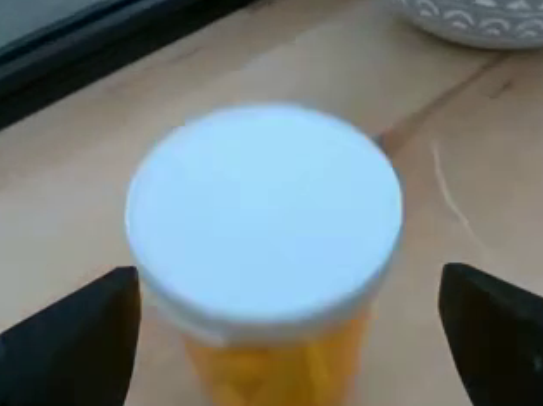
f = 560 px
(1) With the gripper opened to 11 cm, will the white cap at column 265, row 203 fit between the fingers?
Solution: Yes.
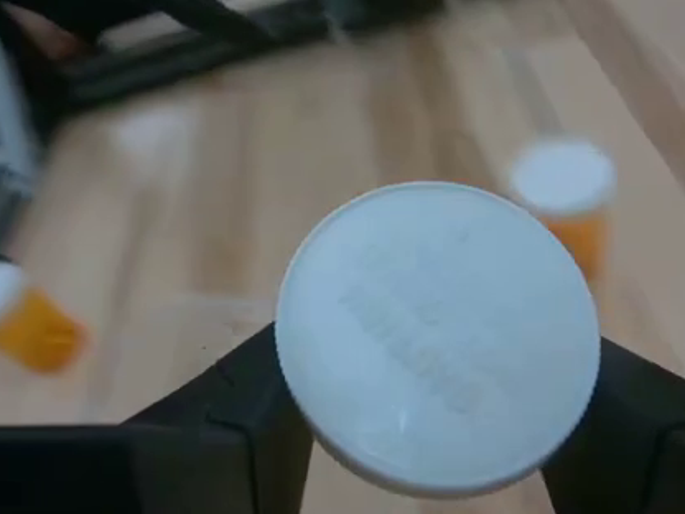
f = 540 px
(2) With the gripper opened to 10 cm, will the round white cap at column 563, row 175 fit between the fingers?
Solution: Yes.
